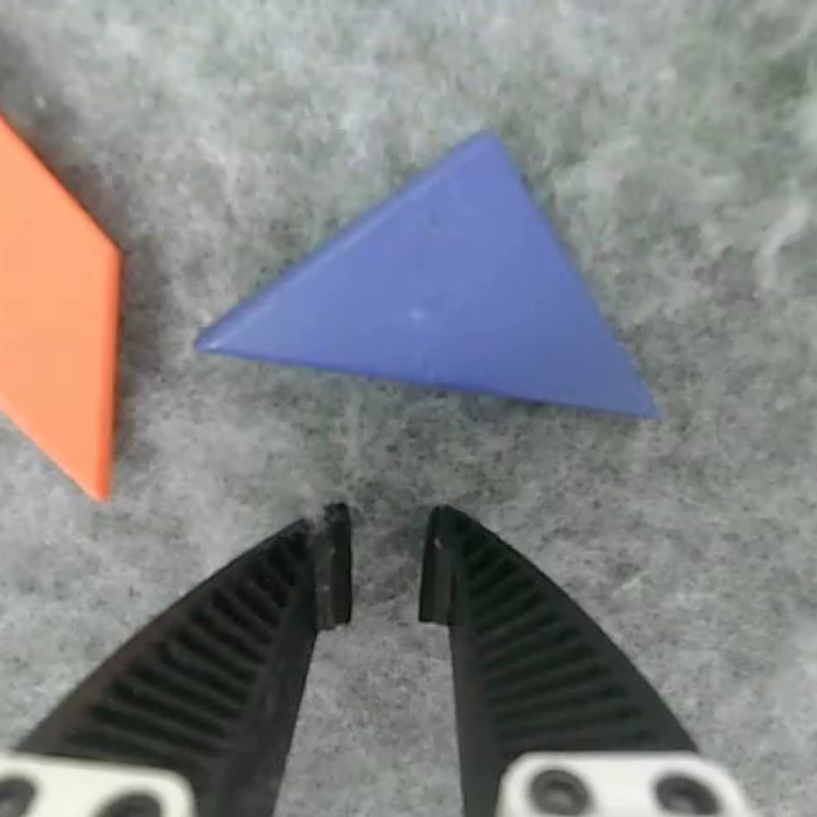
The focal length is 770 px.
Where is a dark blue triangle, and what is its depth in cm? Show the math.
Pixel: (445, 307)
Endpoints: (424, 383), (460, 144)
Apparent span = sqrt((460 - 424)**2 + (383 - 144)**2) = 242 px
Actual span ~ 3.1 cm
Distance from the camera = focal length * actual span / apparent span = 770 * 3.1 / 242 = 9.9 cm
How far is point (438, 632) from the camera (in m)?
0.129
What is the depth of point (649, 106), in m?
0.109
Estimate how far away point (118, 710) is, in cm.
8.2
